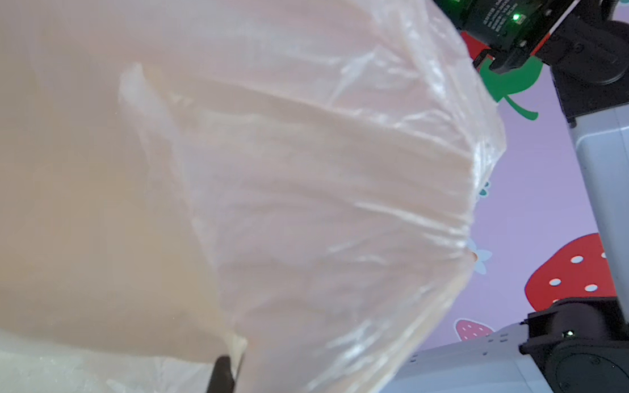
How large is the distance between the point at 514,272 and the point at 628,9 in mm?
395

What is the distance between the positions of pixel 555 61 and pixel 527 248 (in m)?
0.46

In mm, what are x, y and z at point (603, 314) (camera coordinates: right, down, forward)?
(239, 91, 394)

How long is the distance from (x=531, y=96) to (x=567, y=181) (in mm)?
131

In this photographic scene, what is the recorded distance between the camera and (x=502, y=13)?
343 millimetres

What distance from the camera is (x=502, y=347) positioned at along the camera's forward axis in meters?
0.42

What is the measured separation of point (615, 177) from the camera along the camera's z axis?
0.33 meters

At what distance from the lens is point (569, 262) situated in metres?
0.70

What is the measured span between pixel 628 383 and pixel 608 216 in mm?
123

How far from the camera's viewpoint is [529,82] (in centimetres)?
64.5

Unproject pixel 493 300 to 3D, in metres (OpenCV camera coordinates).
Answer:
(0.302, 0.168, 0.773)

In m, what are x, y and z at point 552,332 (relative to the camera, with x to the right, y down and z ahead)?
(0.200, 0.108, 0.396)

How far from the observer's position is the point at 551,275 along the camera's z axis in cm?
72.0

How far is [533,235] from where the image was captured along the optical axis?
2.335ft

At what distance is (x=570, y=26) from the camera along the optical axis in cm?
32.1

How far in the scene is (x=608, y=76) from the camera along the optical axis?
316 mm

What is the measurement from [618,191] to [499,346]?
0.17 meters
